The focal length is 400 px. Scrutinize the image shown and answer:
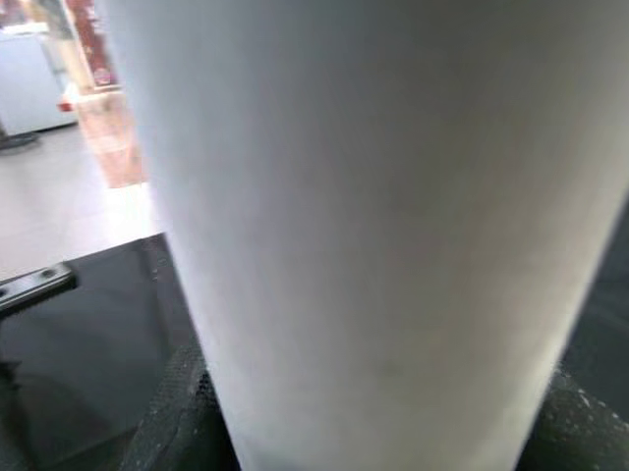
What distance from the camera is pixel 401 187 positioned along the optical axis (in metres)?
0.038

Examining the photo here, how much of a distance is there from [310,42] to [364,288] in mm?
25

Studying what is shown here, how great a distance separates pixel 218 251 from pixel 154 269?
0.836 ft

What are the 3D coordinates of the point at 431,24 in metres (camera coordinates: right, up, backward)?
(0.010, 0.017, -0.032)

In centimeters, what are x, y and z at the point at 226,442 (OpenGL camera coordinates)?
(-1.4, -3.4, -6.4)

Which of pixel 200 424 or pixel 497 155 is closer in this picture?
pixel 497 155

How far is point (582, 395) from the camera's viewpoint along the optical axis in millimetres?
63

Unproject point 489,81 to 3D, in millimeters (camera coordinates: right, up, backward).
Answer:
(15, 13, -33)

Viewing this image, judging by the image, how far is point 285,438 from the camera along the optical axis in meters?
0.060

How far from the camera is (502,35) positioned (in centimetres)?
3.2

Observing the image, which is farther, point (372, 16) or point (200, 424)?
point (200, 424)

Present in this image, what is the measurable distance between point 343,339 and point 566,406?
0.043 meters

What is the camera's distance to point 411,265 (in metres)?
0.042

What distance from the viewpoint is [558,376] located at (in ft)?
0.215

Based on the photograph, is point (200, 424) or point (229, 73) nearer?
point (229, 73)

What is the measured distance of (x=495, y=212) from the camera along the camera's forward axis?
1.55 inches

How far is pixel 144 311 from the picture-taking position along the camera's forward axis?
0.244 m

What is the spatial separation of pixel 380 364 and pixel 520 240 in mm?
21

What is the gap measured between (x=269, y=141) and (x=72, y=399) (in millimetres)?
212

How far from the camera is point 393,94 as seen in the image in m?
0.035
